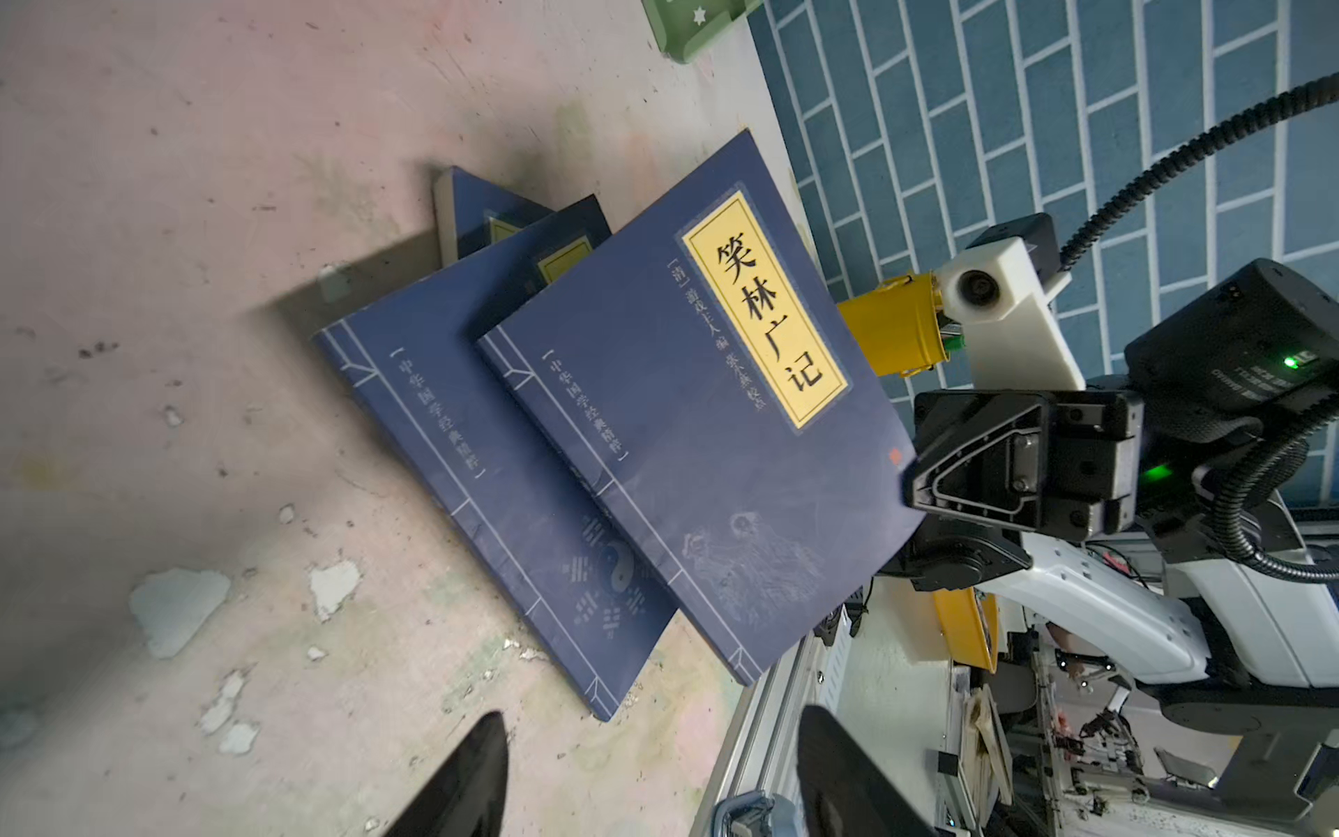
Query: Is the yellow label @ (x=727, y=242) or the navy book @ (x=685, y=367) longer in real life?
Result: The navy book
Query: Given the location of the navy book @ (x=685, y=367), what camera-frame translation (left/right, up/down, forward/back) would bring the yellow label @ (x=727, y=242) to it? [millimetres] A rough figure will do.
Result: Left: 17 mm; down: 48 mm; back: 2 mm
